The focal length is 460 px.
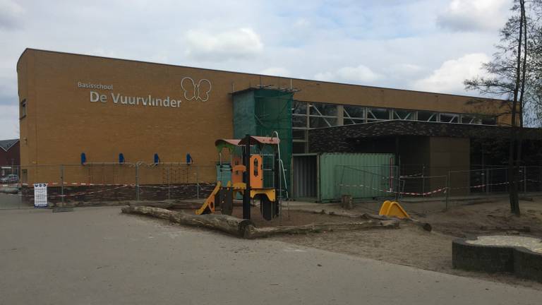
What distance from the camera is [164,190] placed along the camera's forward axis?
79.6ft

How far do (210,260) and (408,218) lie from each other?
27.0ft

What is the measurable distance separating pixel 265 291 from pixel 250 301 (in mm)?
492

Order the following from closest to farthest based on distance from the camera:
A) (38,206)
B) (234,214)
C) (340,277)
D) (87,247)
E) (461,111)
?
(340,277), (87,247), (234,214), (38,206), (461,111)

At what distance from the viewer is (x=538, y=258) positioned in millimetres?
6727

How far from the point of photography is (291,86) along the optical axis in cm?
2769

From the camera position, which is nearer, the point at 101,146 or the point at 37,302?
the point at 37,302

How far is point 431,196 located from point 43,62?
66.2 ft

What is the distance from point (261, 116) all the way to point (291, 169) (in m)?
3.42

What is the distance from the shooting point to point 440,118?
119 ft

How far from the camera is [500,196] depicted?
24.4 m

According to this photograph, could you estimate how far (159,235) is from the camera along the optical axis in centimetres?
1141

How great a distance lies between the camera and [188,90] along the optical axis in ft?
83.8

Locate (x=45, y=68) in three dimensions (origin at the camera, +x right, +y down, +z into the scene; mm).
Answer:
(-10725, -3978, 21812)

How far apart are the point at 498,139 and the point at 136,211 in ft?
50.8

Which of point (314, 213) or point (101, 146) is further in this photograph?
point (101, 146)

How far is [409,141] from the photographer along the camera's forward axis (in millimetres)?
24469

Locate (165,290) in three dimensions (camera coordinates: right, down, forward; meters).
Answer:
(-1.44, 1.88, 6.25)

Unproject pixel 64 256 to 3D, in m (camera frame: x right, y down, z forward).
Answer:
(-3.94, 1.98, 8.74)

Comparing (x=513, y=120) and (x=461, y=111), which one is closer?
(x=513, y=120)

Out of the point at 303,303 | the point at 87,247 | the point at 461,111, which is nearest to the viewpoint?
the point at 303,303

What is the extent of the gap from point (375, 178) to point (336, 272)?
1681cm

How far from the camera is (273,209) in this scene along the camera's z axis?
13.3m
